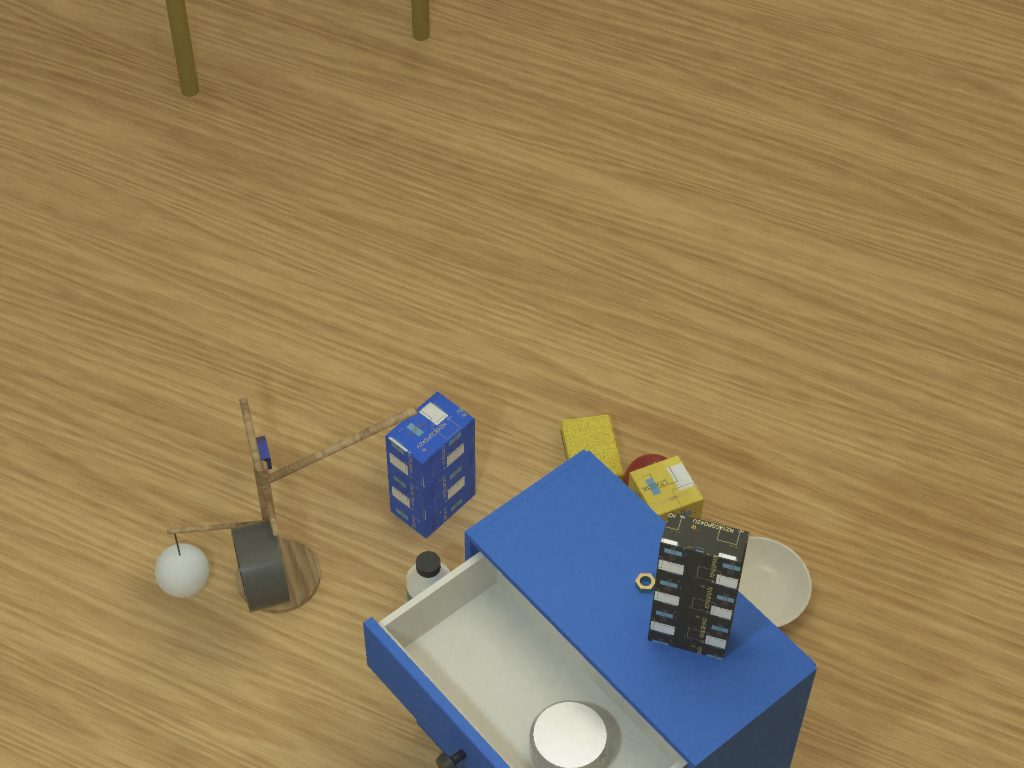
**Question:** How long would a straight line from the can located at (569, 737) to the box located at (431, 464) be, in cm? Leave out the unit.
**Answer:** 47

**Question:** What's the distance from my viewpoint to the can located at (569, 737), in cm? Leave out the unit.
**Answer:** 200

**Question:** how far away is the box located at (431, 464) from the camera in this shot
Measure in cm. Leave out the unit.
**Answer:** 235

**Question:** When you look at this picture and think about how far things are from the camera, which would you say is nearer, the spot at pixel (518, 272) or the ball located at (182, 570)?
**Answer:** ball located at (182, 570)

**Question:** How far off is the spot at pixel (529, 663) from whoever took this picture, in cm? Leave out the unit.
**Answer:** 210

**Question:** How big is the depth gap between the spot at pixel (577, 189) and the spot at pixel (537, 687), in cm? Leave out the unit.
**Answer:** 77

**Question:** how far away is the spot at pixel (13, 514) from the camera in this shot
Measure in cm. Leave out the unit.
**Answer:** 248

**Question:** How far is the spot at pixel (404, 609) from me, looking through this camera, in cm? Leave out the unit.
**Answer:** 205

